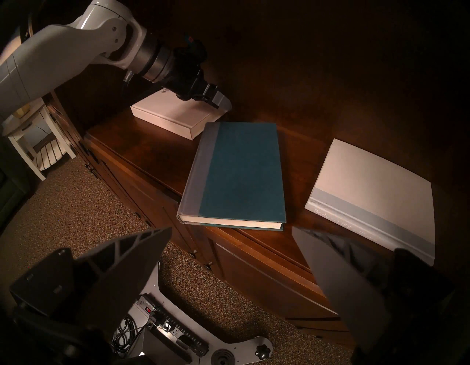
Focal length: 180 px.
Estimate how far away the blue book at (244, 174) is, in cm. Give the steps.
Real size ≈ 16.0 cm
Edges: (190, 172), (282, 177)
Size in the image = sqrt((282 - 190)^2 + (177 - 172)^2) = 92 px
Depth = focal length * real size / size in the image = 180 * 16.0 / 92 = 31.3 cm
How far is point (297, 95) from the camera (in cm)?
36.2
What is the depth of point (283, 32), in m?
0.291
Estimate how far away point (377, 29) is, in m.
0.199
